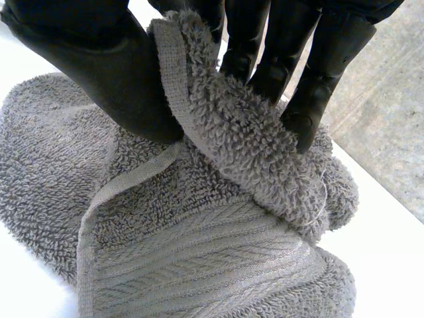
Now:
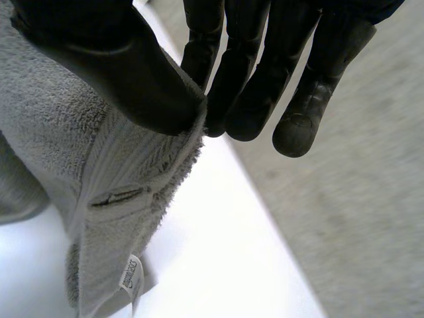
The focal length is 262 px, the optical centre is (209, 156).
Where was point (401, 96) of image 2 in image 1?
out of view
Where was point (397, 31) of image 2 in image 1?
out of view
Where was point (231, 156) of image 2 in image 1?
[354, 165]
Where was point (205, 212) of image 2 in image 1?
[359, 236]
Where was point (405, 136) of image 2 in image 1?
out of view
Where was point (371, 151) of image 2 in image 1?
out of view
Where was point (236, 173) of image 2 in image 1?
[369, 184]
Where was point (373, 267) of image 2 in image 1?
out of view
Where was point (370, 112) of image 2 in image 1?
out of view
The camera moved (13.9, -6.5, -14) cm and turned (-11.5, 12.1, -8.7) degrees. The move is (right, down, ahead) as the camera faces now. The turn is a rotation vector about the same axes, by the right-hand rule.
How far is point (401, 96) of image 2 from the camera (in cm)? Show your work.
Match in image 1: out of view, so can't triangulate
Depth ≈ 56.8 cm
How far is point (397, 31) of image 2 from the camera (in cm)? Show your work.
Match in image 1: out of view, so can't triangulate
Depth ≈ 56.4 cm
